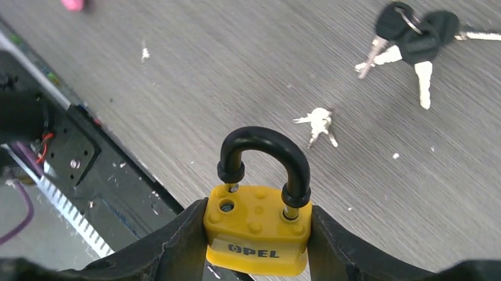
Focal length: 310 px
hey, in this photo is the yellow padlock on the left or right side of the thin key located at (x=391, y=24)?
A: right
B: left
B
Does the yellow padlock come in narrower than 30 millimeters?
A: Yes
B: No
B
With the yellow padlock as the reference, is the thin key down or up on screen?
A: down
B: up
B
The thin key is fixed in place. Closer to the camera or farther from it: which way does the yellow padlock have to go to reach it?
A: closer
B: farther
B
